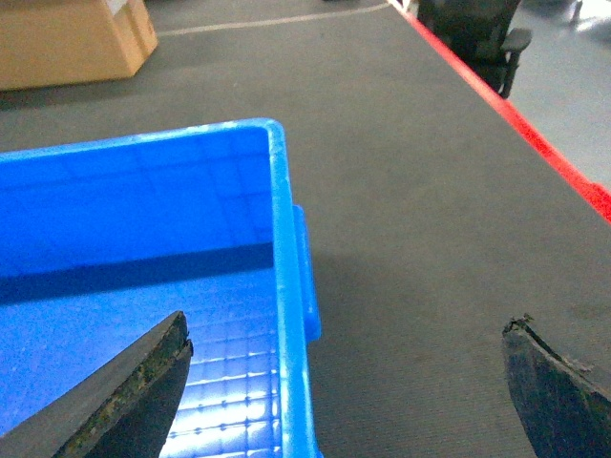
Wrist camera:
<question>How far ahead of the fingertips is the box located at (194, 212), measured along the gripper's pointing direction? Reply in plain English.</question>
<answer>Along where the gripper points, the separation between its tips and the box located at (194, 212) is 29.8 centimeters.</answer>
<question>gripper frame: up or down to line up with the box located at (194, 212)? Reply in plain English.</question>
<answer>In the gripper's frame, pointing straight at the box located at (194, 212) requires the gripper to move down.</answer>
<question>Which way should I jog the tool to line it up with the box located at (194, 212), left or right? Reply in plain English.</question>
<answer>To bring the tool in line with the box located at (194, 212), nudge it left.</answer>
